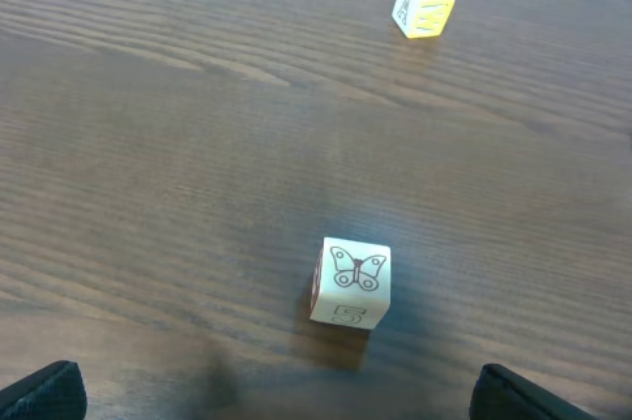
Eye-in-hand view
Operator: If the end effector travels 4 cm straight along where it's pointed, does it stop short of the butterfly block at 351,278?
Robot: Yep.
Operator: Which way, and how far, should the hand shift sideways to be centered on the butterfly block at 351,278? A rough figure will do. Tell me briefly.
Robot: Should be 3 cm to the right.
